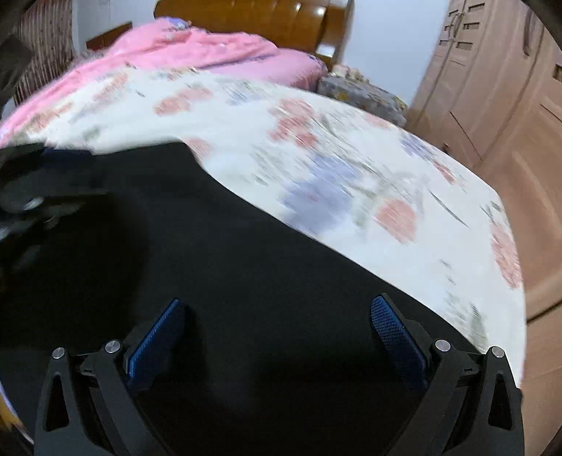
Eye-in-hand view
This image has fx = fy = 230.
What's the depth to the cream sheet at (x=351, y=176)?
a: 15 cm
b: 10 cm
c: 21 cm
c: 21 cm
Given 30 cm, is the pants at (x=241, y=268) nearer the camera than that?
a: Yes
b: No
a: Yes
What's the depth to the pink quilt at (x=204, y=52)?
a: 30 cm
b: 76 cm
c: 121 cm
d: 48 cm
b: 76 cm
Guess how far pixel (x=118, y=171) is from the lens.
a: 10 cm
b: 6 cm
c: 17 cm
c: 17 cm
How far does the camera sit from pixel (x=385, y=168)?
a: 44 cm
b: 23 cm
c: 85 cm
d: 12 cm
b: 23 cm
Depth check: which is nearer the camera, pixel (x=445, y=246) or pixel (x=325, y=383)?
a: pixel (x=325, y=383)
b: pixel (x=445, y=246)
a: pixel (x=325, y=383)
Pixel (x=291, y=147) farther than pixel (x=91, y=252) by?
a: 7 cm
b: 16 cm
c: 11 cm
d: 25 cm
c: 11 cm
Taking depth into account, what's the distance between pixel (x=91, y=252) and the cream sheet at (x=351, y=176)?
a: 23 cm
b: 41 cm
a: 23 cm
